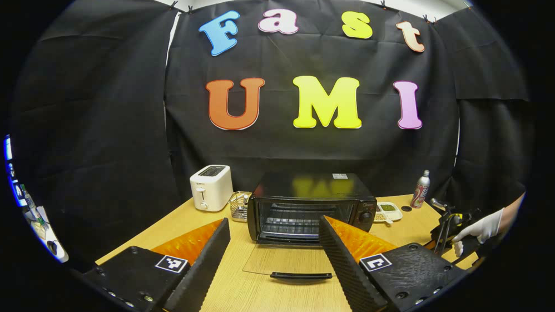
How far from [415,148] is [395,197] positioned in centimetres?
32.2

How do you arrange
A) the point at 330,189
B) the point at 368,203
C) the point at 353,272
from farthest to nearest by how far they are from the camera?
the point at 330,189 → the point at 368,203 → the point at 353,272

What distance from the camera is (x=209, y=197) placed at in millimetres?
587

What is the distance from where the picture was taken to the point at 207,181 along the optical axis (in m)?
0.57

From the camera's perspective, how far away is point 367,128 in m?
0.74

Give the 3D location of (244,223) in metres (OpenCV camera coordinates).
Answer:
(-0.110, 0.260, 0.549)

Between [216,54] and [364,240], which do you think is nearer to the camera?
[364,240]

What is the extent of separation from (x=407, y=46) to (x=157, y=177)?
1.56 meters

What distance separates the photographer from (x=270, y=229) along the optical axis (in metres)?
0.47

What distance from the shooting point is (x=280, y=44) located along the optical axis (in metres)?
0.73

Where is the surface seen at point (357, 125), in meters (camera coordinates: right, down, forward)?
(0.372, -0.157, 0.754)

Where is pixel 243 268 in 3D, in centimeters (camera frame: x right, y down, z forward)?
(-8.3, 31.8, 34.8)

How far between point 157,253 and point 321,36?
1040mm

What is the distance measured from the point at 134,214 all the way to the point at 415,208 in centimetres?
125.0

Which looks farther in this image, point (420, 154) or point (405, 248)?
point (420, 154)

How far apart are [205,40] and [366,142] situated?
1.05m

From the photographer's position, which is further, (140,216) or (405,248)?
(140,216)

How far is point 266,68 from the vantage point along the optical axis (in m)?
0.77

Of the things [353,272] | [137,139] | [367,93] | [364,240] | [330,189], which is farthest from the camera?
[367,93]

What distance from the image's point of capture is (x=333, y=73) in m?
0.75

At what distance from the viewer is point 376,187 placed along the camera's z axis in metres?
0.78

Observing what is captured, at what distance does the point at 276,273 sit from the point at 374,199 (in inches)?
11.61

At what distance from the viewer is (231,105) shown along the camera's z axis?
2.660 ft
